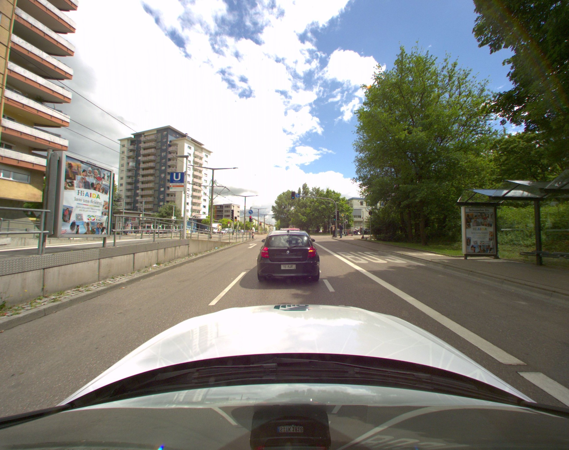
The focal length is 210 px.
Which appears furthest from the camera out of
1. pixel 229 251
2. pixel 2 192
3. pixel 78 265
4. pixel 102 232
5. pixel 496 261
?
pixel 2 192

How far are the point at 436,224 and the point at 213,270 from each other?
75.6 ft

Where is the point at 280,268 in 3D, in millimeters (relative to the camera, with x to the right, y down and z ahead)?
(-203, 1083, 5261)

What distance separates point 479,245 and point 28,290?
546 inches

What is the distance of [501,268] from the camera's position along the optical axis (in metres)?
6.70

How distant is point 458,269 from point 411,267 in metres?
1.35

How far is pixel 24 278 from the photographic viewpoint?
393 cm

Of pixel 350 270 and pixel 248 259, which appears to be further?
pixel 248 259

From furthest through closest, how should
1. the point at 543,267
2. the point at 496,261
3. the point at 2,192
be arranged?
the point at 2,192
the point at 496,261
the point at 543,267

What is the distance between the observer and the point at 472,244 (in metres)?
9.00

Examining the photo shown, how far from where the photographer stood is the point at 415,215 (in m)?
18.8

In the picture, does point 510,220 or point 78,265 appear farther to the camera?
point 510,220

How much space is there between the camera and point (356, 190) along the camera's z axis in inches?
928

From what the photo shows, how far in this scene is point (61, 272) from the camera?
4.57 m

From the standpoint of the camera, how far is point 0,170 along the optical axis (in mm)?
20902

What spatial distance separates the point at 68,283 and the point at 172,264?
3.35m

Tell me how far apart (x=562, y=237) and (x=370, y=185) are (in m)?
9.83

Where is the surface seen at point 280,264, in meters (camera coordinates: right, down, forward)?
(-0.19, 1.01, 5.33)

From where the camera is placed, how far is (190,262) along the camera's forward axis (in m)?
9.20

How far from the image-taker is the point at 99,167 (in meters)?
5.52

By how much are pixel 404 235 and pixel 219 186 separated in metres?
23.4

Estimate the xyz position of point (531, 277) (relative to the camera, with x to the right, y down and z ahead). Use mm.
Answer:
(6240, 1364, 5475)

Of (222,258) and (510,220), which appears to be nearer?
(222,258)
